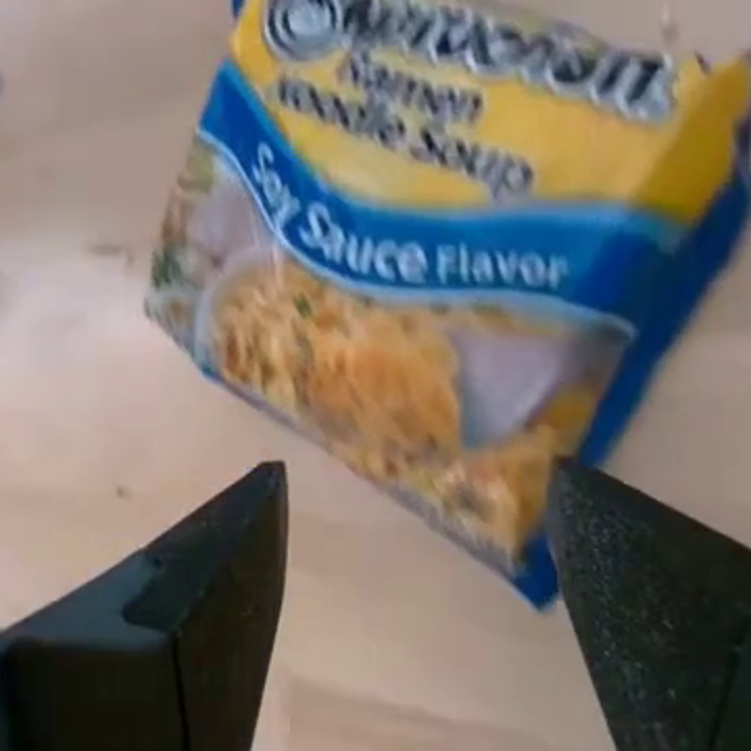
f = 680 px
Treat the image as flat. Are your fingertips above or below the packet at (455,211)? below
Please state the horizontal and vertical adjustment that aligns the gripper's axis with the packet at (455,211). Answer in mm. right 9; up 40
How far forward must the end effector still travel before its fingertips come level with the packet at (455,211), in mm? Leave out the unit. 38
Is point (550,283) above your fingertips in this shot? yes
